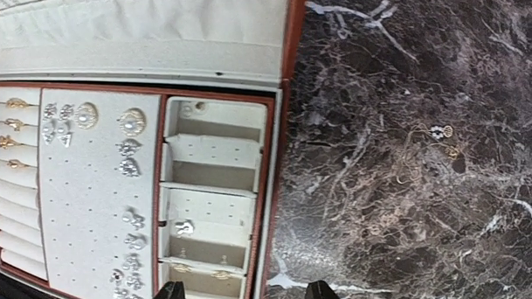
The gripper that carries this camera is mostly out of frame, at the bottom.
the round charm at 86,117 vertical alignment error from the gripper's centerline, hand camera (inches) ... 1.2 up
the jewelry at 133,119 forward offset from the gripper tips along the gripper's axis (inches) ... 3.5
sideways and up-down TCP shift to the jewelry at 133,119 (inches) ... 2.5 to the left and 1.2 up
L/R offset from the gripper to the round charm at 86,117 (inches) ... 3.8 to the left
